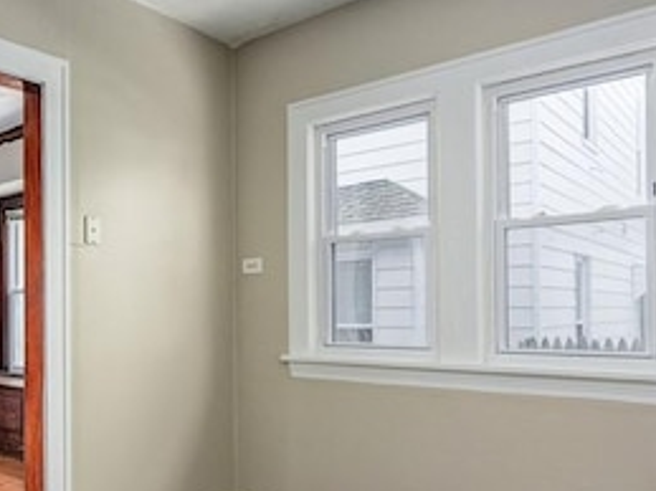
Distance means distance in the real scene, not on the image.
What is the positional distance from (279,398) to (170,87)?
5.37ft

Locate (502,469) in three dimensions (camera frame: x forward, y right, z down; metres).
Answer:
(2.92, 0.65, 0.90)

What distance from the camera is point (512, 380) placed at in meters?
2.94

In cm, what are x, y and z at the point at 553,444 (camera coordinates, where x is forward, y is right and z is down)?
(284, 80, 76)

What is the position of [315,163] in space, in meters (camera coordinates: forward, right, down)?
(3.50, -0.10, -0.39)

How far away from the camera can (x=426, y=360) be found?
10.2 ft

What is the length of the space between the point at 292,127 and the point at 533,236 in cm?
122

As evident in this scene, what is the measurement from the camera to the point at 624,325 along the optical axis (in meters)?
2.85

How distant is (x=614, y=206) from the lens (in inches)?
114

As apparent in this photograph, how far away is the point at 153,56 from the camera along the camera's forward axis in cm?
323

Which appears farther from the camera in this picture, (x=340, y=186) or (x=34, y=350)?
(x=340, y=186)

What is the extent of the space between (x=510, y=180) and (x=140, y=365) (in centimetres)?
173

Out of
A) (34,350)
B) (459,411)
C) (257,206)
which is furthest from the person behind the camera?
(257,206)

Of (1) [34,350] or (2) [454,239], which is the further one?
(2) [454,239]

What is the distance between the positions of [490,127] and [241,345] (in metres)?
1.54

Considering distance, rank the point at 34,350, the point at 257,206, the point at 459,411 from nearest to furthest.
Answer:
the point at 34,350, the point at 459,411, the point at 257,206

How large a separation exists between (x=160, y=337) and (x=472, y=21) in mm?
1864

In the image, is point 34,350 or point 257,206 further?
point 257,206

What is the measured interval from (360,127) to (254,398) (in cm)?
144

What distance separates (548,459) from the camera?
2.84 meters

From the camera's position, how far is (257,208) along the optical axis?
3630 millimetres

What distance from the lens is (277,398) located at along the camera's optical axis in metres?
3.47

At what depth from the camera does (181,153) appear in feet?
11.0
